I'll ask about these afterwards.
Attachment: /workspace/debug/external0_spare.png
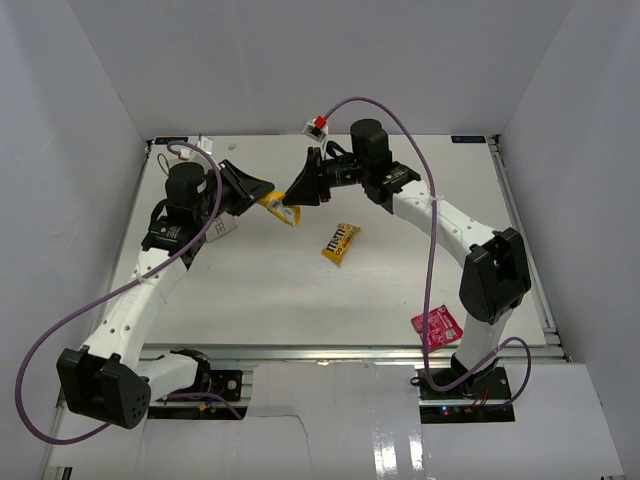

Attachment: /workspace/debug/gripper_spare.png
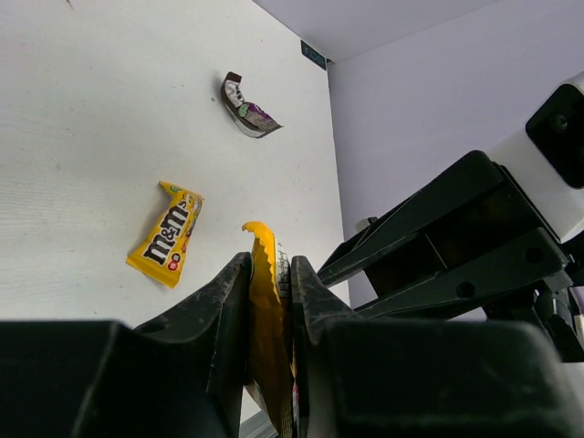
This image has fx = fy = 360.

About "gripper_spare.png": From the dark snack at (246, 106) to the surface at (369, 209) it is 43.6 cm.
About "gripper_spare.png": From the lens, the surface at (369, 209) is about 86.4 cm away.
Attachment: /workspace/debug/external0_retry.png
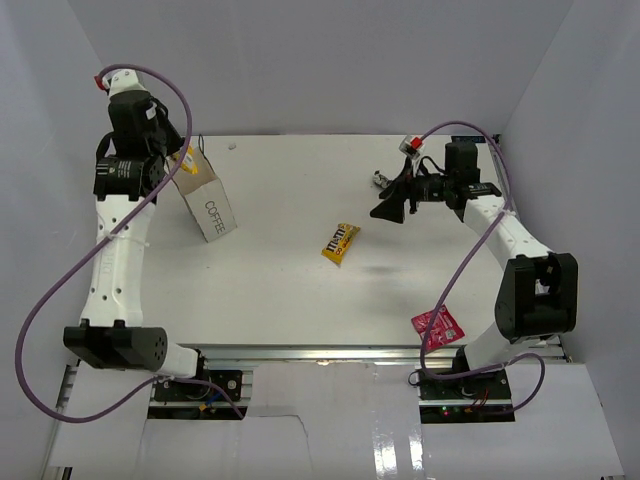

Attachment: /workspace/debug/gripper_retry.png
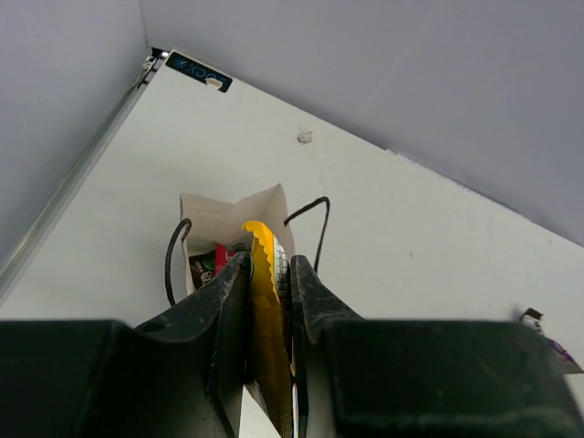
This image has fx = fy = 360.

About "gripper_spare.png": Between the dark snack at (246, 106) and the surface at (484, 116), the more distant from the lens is the surface at (484, 116).
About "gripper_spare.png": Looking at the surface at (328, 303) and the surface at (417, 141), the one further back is the surface at (417, 141).
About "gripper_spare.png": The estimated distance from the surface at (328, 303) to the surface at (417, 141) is 78.5 cm.
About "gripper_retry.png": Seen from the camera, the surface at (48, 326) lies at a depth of 3.4 cm.
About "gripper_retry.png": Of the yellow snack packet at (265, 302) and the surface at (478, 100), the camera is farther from the surface at (478, 100).
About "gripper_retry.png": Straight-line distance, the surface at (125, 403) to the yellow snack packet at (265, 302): 7.7 cm.
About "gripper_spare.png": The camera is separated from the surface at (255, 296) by 11.4 cm.
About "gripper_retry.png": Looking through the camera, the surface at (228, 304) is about 9.2 cm away.
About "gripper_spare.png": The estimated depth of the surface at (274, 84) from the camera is 67.0 cm.
